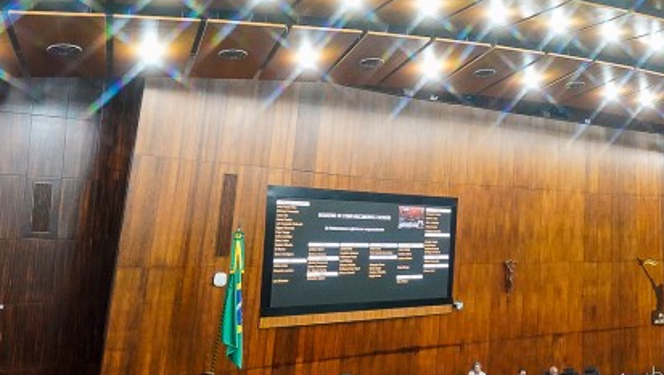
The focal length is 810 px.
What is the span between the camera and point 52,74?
36.8ft

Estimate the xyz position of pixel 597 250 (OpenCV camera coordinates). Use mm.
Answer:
(5465, 1287, 16131)

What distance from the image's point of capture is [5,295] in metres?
11.1

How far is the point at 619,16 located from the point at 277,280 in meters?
6.11

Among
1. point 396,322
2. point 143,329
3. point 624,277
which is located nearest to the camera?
point 143,329

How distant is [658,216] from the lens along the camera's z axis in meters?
17.3

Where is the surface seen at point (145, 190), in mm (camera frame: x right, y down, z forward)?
(-2467, 57, 11425)

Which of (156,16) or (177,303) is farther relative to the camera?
(177,303)

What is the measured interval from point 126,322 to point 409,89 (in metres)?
5.82

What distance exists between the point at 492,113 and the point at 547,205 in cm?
219

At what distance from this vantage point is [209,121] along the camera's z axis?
39.4 feet

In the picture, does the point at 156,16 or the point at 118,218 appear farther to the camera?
the point at 118,218

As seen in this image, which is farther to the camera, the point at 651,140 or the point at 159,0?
the point at 651,140

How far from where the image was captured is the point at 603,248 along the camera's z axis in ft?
53.3

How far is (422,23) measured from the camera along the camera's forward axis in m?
10.4

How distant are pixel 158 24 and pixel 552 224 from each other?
29.5 ft

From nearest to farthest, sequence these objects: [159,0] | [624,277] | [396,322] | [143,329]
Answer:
[159,0] → [143,329] → [396,322] → [624,277]

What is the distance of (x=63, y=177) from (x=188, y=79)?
2.16 metres

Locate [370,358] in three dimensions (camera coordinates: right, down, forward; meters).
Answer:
(0.65, 2.77, 13.10)

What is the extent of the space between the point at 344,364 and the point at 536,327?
168 inches

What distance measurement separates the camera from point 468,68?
1215 cm

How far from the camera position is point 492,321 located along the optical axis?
14.5 m

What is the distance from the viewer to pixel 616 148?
55.1 ft
